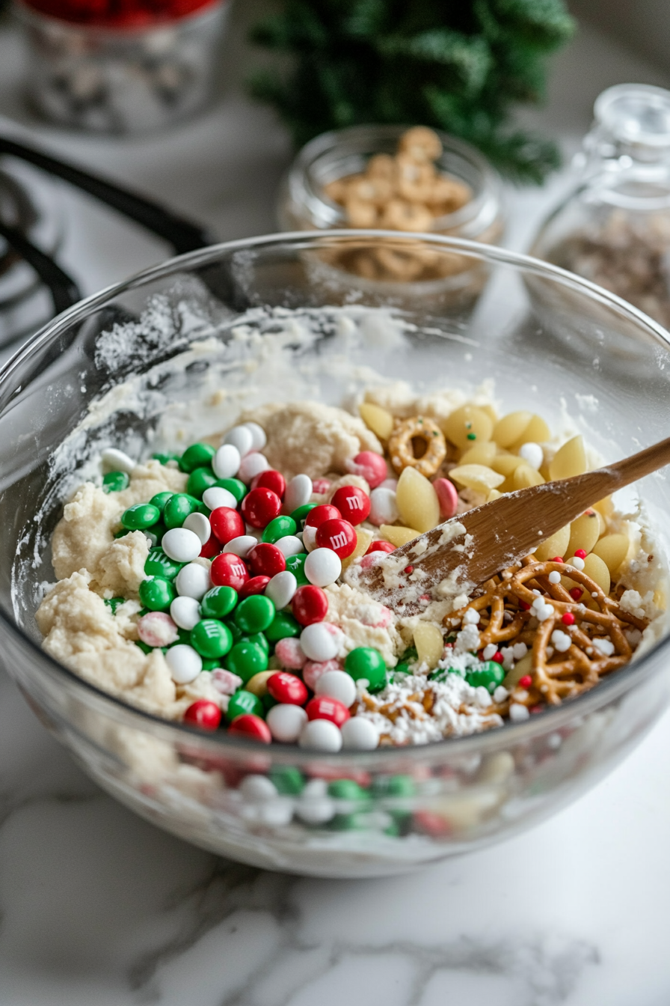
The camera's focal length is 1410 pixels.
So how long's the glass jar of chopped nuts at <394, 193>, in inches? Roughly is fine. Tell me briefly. Maybe 4 inches.
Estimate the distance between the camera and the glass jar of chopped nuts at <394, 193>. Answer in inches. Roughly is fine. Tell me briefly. Roughly 25 inches from the viewpoint.
